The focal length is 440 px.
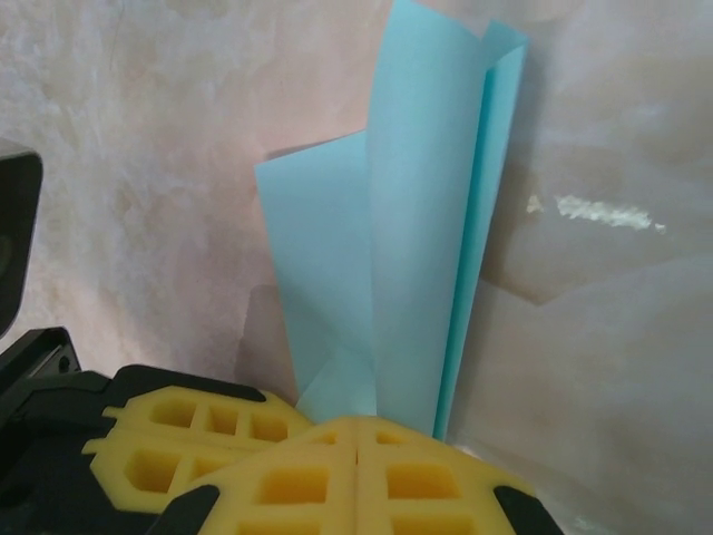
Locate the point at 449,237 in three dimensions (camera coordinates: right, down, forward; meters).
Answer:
(0.018, -0.007, 0.085)

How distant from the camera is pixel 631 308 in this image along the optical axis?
72 millimetres

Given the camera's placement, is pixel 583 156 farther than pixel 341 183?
No

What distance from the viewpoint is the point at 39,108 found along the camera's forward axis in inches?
8.92

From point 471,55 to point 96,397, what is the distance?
10.9cm

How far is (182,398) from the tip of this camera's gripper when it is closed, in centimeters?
4.8

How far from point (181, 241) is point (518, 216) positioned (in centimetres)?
12.0

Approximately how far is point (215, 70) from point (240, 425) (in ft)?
0.337

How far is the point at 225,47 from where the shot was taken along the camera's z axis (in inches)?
5.02

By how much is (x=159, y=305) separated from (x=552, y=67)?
0.512ft

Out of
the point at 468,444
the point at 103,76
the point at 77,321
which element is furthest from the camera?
the point at 77,321

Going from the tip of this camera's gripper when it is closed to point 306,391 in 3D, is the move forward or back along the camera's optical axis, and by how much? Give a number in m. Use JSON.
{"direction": "forward", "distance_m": 0.031}

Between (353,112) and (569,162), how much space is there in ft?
0.163

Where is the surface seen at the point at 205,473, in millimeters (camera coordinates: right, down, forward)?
(-32, 43, 93)

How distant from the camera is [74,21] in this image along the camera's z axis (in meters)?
0.188

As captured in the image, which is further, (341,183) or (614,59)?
(341,183)

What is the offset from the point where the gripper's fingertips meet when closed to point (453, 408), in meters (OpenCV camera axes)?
(0.021, -0.005, 0.003)

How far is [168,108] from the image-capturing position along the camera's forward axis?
151 millimetres

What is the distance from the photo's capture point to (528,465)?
0.087 metres

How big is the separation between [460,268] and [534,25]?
4.5 centimetres

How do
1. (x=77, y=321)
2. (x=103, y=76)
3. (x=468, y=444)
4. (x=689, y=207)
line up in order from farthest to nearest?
(x=77, y=321) → (x=103, y=76) → (x=468, y=444) → (x=689, y=207)

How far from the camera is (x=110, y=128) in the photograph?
18.0 centimetres

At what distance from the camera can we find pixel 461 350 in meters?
0.091

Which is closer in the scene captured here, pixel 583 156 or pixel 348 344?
pixel 583 156

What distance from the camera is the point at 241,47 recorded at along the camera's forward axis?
12.3cm

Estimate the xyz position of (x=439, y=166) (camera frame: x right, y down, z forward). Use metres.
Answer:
(0.015, -0.019, 0.081)

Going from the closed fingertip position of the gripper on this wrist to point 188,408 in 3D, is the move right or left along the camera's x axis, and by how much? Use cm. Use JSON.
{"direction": "left", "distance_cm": 4.3}
